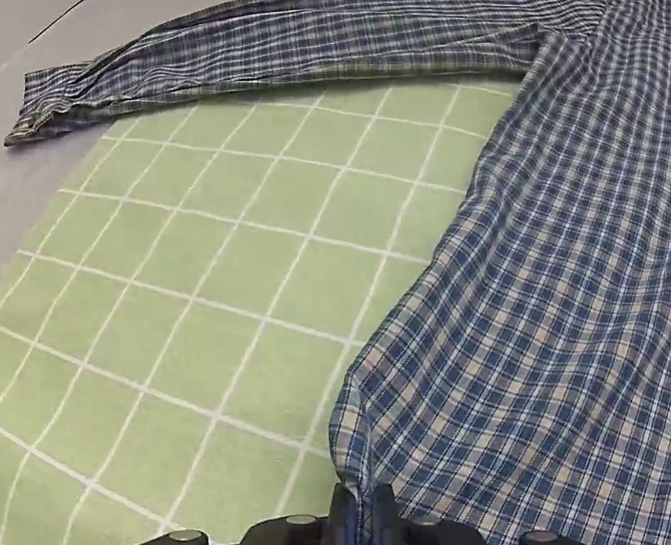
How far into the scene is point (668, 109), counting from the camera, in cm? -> 29.3
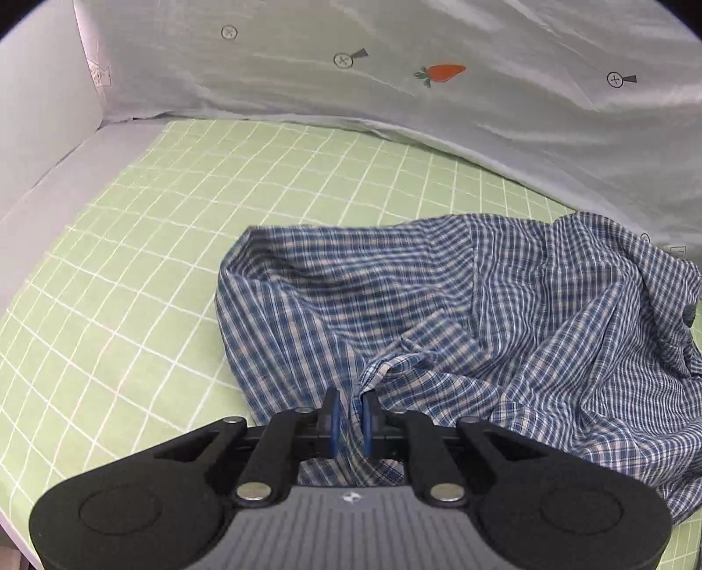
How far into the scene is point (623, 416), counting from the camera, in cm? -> 23.1
